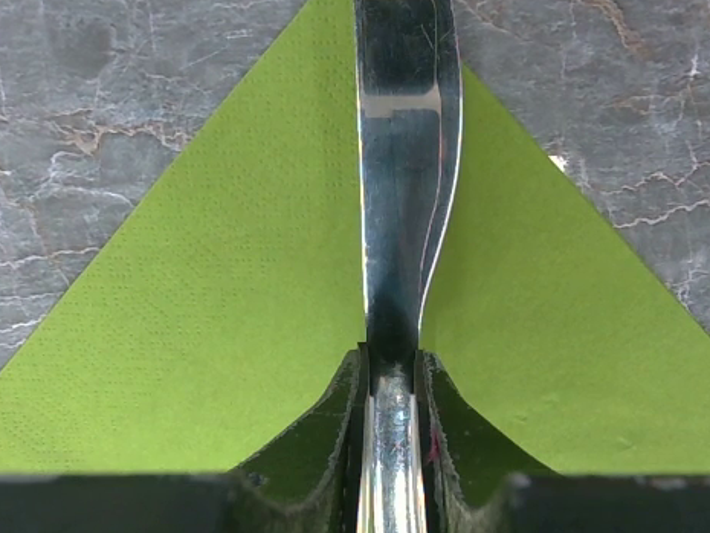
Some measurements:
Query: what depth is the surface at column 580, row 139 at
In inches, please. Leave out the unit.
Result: 5.6
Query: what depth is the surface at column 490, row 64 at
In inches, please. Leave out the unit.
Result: 5.5
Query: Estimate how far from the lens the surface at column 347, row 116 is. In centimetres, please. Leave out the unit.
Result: 14.6
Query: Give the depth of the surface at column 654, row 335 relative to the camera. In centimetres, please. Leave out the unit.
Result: 15.5
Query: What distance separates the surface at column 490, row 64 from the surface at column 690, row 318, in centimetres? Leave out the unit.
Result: 8.6
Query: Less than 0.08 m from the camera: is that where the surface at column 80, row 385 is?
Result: no
